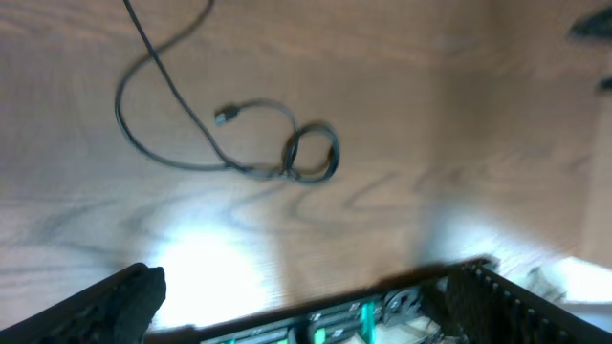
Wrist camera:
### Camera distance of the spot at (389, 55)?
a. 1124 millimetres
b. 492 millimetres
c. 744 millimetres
b. 492 millimetres

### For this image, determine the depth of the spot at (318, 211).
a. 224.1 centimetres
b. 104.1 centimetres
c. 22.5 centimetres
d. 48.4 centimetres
d. 48.4 centimetres

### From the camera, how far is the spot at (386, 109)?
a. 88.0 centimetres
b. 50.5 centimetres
b. 50.5 centimetres

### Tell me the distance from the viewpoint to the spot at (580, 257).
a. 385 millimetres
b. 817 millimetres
b. 817 millimetres

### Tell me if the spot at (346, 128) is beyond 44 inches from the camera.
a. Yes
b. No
b. No

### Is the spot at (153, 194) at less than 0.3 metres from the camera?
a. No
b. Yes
a. No

